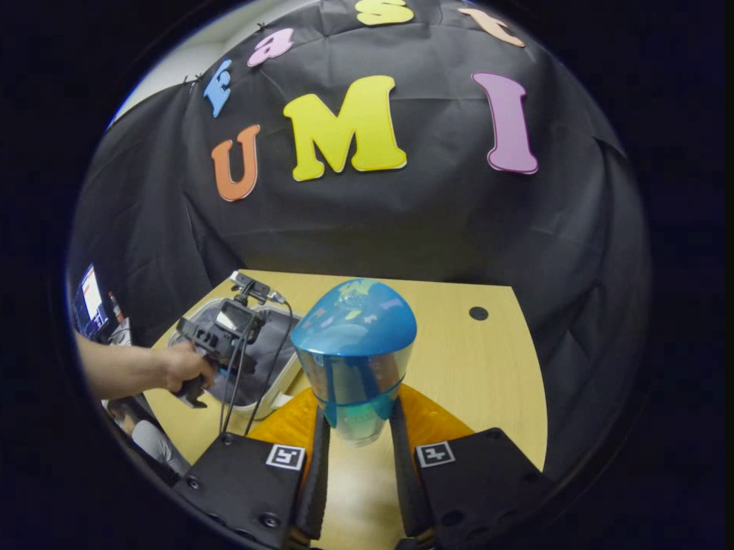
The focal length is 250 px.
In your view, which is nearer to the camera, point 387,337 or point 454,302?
point 387,337

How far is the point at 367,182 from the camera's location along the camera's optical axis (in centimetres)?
70.9

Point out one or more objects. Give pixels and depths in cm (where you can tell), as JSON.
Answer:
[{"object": "worktop", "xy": [480, 367], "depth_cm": 45.9}, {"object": "suitcase", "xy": [274, 360]}, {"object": "blue-capped bottle", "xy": [353, 351], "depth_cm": 7.1}]

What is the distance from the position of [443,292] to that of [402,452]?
701mm

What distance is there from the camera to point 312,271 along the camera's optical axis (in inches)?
37.30

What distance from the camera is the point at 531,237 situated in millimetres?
649

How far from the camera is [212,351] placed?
26.8 cm

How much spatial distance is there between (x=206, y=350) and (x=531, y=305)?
933 mm

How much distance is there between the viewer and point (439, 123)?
1.827 feet

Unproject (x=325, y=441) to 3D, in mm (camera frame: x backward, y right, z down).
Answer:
(-83, -17, 79)

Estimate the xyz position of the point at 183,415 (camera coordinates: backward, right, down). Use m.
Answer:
(-0.353, -0.404, 0.341)

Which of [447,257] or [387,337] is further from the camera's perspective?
[447,257]

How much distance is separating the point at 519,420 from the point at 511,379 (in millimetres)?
110

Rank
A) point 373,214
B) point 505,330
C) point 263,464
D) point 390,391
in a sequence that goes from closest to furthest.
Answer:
point 263,464 < point 390,391 < point 505,330 < point 373,214

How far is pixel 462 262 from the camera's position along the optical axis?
29.83 inches

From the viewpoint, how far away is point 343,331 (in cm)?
7.5

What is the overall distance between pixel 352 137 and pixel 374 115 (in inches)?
4.14

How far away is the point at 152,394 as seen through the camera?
386 millimetres
